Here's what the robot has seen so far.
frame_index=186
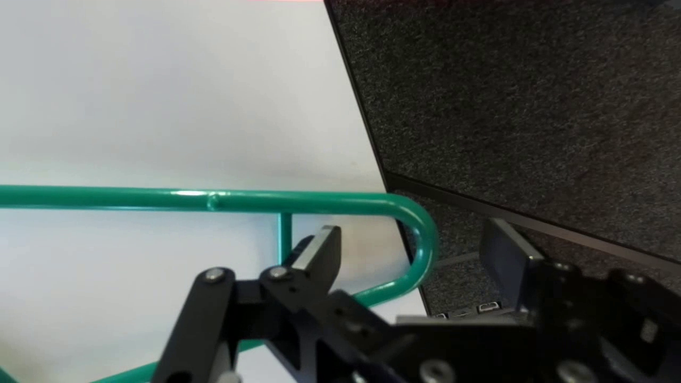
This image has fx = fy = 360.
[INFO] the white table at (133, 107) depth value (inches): 5
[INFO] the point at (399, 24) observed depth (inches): 32
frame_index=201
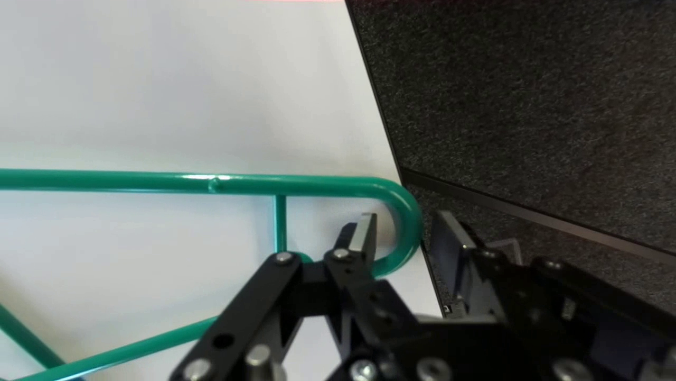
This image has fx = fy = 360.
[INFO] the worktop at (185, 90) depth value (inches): 6
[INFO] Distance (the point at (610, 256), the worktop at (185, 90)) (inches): 46
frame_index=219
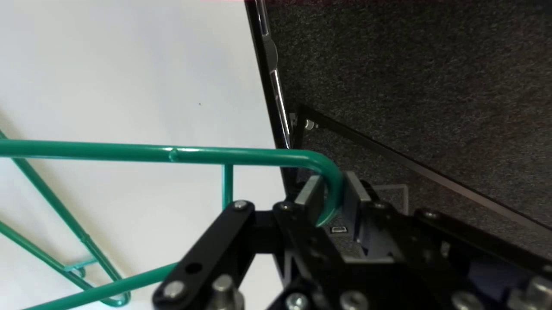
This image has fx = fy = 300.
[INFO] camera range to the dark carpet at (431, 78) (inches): 34
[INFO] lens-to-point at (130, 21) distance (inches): 7
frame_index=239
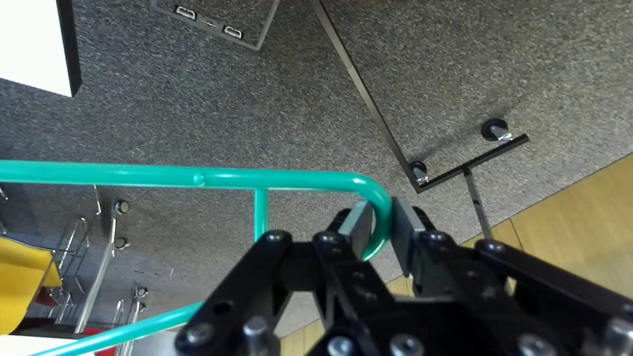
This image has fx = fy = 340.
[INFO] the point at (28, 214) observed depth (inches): 79
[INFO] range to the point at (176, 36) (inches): 43
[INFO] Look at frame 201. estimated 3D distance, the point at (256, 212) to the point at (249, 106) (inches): 2
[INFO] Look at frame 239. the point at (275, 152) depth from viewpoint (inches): 62
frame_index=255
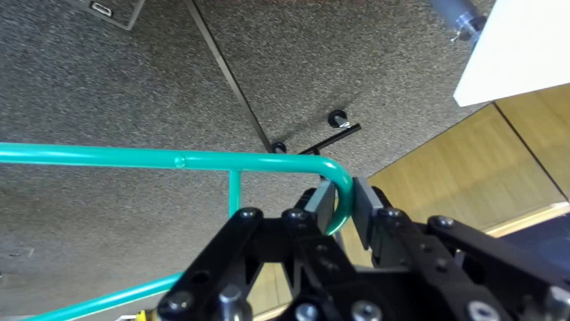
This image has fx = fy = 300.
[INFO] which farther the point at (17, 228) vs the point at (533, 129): point at (17, 228)
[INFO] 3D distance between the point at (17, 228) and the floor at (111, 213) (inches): 24
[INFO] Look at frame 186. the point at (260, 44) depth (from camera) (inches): 5
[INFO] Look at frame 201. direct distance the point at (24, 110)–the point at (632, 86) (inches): 42
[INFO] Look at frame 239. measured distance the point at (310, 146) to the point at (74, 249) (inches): 77
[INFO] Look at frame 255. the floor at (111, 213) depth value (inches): 82
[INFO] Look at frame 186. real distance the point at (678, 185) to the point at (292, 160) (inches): 45
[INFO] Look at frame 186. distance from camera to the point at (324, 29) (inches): 5
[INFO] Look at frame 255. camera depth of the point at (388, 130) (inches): 72
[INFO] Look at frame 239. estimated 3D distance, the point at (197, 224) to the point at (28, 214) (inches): 38
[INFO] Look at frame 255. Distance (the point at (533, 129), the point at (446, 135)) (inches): 17
